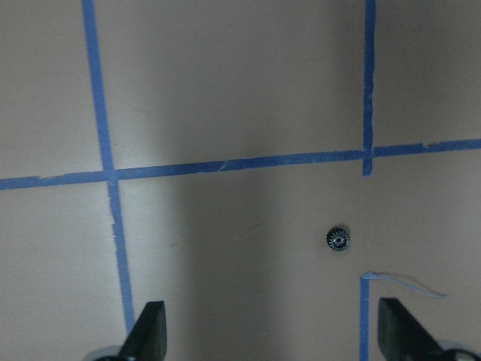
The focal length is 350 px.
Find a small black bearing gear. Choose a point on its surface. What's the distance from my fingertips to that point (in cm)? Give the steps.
Where the fingertips would meet: pixel (269, 306), depth ≈ 16.0 cm
Small black bearing gear: pixel (338, 237), depth ≈ 34.5 cm
Forward = object depth - fingertip depth = 34.5 - 16.0 = 18.5 cm
Right of the fingertips ≈ 8.3 cm
Down from the fingertips ≈ -0.3 cm
Straight-line distance = √(forward² + right² + down²) = √(18.5² + 8.3² + (-0.3)²) = 20.3 cm
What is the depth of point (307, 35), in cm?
31.2
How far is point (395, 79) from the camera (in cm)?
32.4
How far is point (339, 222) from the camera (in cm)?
34.8
